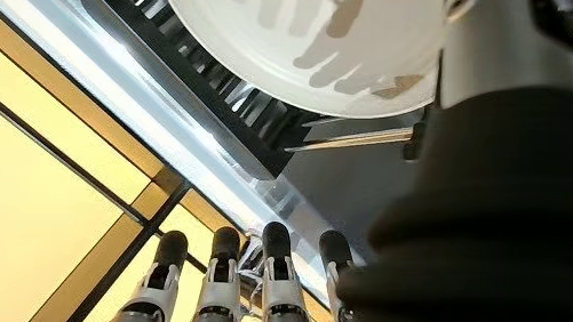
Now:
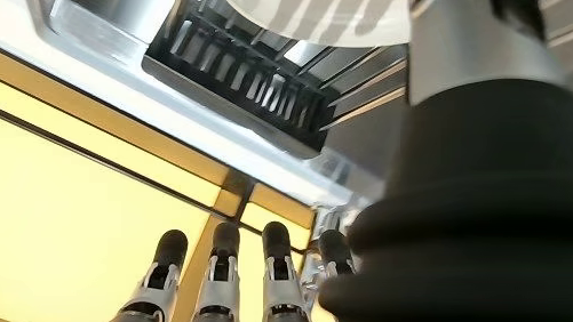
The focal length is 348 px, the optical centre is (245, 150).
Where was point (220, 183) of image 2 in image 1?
[149, 176]
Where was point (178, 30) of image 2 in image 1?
out of view
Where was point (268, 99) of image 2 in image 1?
[233, 97]
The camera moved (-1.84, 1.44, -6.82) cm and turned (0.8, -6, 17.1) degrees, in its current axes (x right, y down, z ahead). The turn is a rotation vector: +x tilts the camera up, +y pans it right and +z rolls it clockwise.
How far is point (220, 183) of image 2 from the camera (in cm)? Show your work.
Same point in image 1: (149, 176)
Lens distortion: small
Without the rotation = (149, 176) rotated by (-0.8, 6, -17.1) degrees = (199, 201)
Disparity in x = 199 - 220 = -21 px
Pixels from centre = 199 - 245 = -46 px
Depth = (focal length * move right - pixels from centre * move ahead) / disparity = (348 * (-1.84) - (-46) * (-6.82)) / (-21) = (-640.32 - 313.72) / (-21) = -954.04 / (-21) = 45.4 cm
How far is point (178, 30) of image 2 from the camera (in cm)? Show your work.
Same point in image 1: out of view, so can't triangulate
Depth by eye: about 30.9 cm
